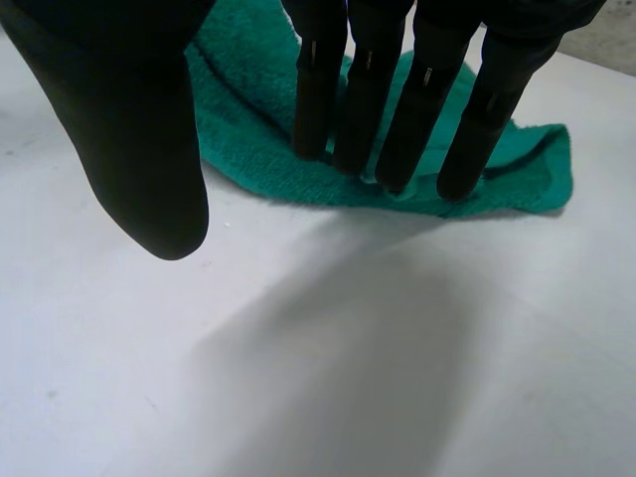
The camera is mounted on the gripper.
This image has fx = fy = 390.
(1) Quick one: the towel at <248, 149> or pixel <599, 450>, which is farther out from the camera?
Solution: For pixel <599, 450> versus the towel at <248, 149>, the deeper object is the towel at <248, 149>.
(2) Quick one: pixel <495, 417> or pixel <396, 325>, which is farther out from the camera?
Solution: For pixel <396, 325> versus pixel <495, 417>, the deeper object is pixel <396, 325>.
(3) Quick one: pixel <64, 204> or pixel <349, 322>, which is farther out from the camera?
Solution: For pixel <349, 322> versus pixel <64, 204>, the deeper object is pixel <64, 204>.
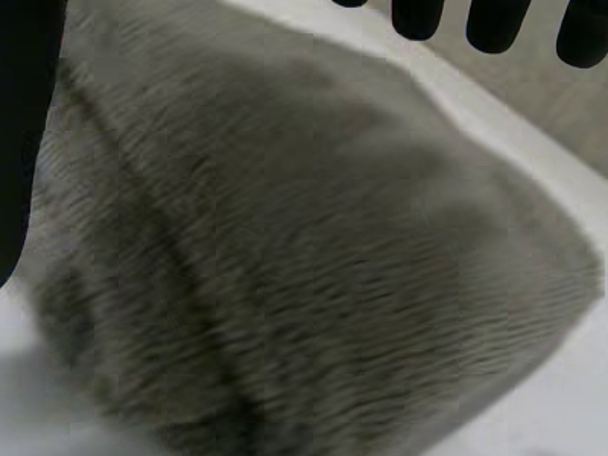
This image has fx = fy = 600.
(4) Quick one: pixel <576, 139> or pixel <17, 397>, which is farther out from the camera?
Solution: For pixel <17, 397> versus pixel <576, 139>, the deeper object is pixel <576, 139>.
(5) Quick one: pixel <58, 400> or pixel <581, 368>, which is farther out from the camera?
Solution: For pixel <581, 368> versus pixel <58, 400>, the deeper object is pixel <581, 368>.
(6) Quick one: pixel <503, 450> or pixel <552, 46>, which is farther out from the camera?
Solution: For pixel <552, 46> versus pixel <503, 450>, the deeper object is pixel <552, 46>.
